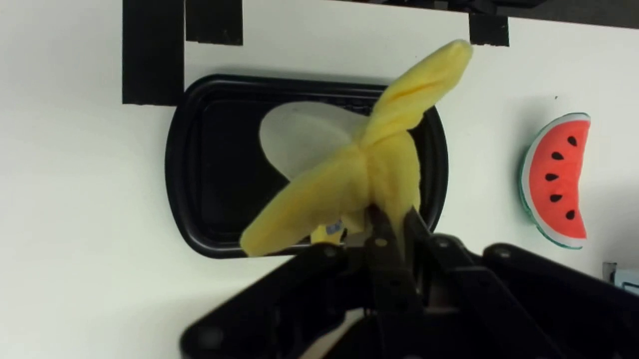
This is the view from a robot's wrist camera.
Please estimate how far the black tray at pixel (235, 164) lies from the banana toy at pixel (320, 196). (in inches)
~7.6 inches
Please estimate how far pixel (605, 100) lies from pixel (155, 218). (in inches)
~20.4 inches
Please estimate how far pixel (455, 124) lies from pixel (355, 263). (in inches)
~12.3 inches
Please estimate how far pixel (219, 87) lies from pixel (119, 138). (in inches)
~3.8 inches
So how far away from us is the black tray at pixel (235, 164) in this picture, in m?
~0.334 metres
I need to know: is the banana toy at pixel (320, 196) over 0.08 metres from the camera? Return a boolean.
true
